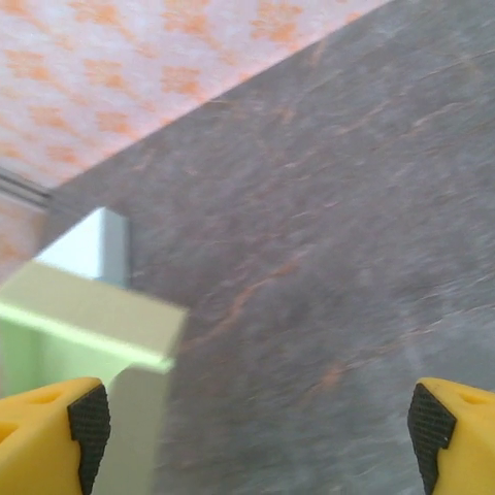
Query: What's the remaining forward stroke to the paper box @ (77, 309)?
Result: around 11.3 cm
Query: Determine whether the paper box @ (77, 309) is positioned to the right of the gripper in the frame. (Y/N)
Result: N
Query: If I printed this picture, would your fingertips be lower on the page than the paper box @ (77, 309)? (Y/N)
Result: Y
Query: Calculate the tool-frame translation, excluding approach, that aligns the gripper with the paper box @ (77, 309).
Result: left 9.8 cm, down 5.6 cm
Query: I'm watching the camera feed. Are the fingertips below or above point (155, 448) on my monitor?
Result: above
